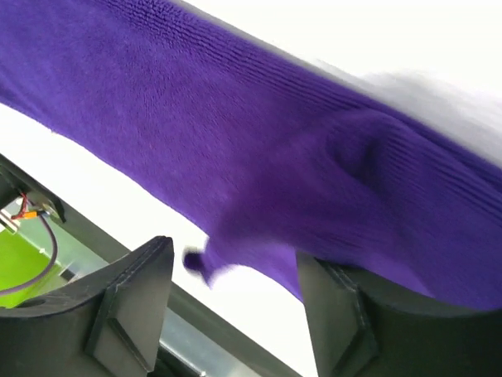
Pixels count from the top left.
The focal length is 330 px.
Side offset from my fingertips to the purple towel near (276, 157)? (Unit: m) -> right 0.020
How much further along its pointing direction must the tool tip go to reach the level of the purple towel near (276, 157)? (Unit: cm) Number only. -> 1.9
